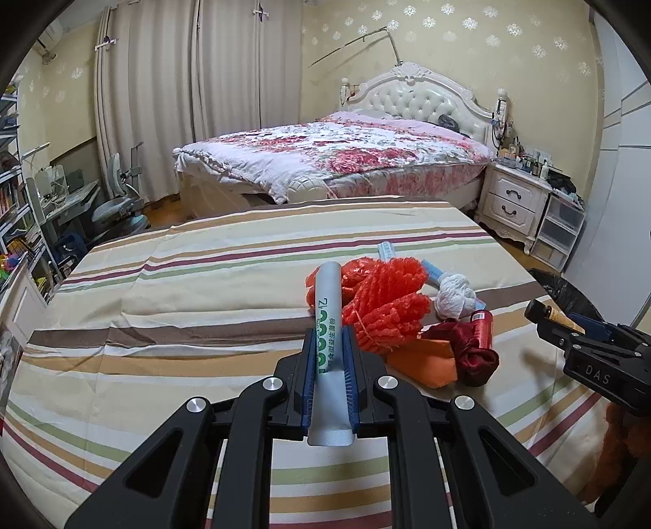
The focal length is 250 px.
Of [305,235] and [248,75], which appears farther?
[248,75]

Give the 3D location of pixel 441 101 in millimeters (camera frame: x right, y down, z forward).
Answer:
(1017, -1550, 1693)

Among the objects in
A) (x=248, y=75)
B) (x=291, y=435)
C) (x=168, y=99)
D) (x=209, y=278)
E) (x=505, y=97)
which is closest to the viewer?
(x=291, y=435)

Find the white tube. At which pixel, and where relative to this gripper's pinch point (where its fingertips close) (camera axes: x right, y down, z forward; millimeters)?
(327, 325), offset (0, -11, -17)

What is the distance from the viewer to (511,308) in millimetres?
227

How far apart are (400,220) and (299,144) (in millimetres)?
762

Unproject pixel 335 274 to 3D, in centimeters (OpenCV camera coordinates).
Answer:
(0.3, 0.1, 12.7)

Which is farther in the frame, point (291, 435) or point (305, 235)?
point (305, 235)

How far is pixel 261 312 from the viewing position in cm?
23.5

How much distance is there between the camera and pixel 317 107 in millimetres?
2820

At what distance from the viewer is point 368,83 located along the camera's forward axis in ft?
7.00

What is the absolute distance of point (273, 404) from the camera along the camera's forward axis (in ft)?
0.22

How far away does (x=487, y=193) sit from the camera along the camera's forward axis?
1524 mm

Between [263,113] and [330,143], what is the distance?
7.202ft

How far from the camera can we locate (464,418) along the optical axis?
5.3 cm

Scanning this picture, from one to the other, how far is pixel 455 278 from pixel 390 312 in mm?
102

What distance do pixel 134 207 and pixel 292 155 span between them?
1.80 metres

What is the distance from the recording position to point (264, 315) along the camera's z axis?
23.2cm
